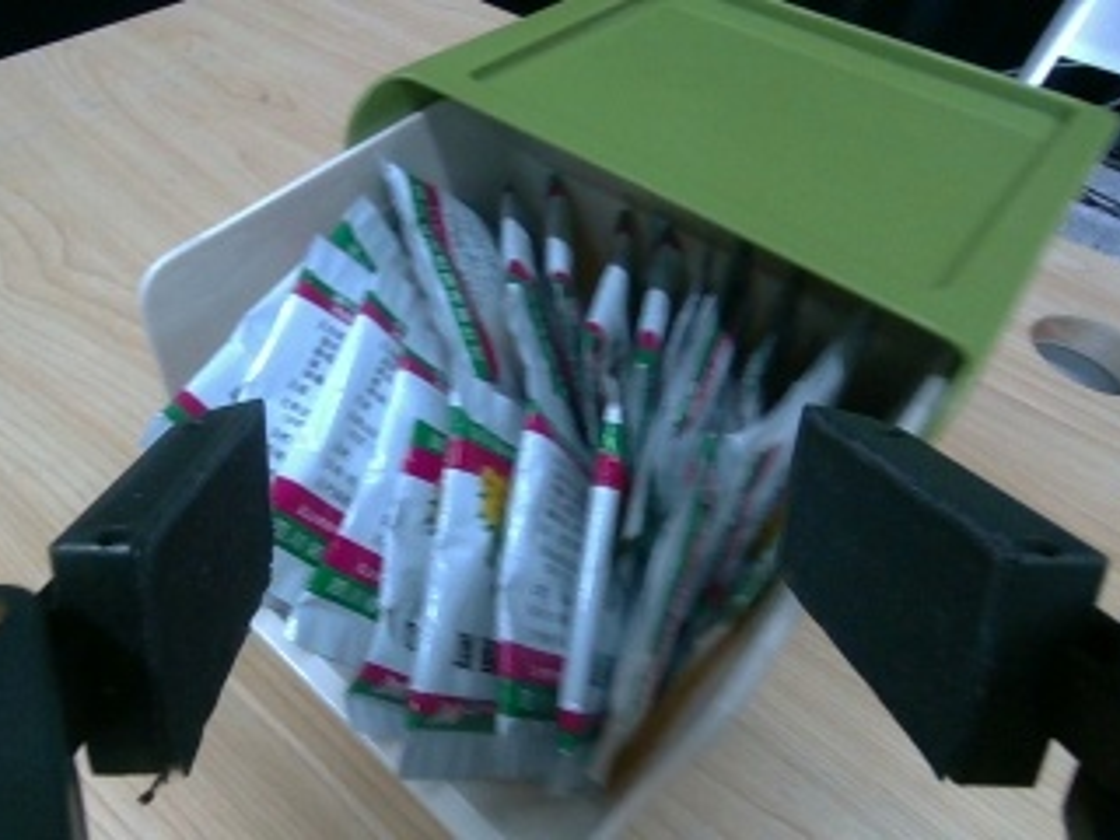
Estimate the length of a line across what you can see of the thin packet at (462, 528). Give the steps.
Actual size ~ 7.9 cm
Endpoints: (451, 774), (470, 382)
Size in pixels = sqrt((470 - 451)**2 + (774 - 382)**2) = 392 px
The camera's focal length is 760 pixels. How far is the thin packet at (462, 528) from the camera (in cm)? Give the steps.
Depth = focal length * actual size / size in pixels = 760 * 7.9 / 392 = 15.3 cm
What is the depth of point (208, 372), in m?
0.168
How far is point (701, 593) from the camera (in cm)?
14.8
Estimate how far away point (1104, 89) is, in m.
1.479
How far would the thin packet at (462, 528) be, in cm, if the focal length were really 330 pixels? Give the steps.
Depth = focal length * actual size / size in pixels = 330 * 7.9 / 392 = 6.7 cm
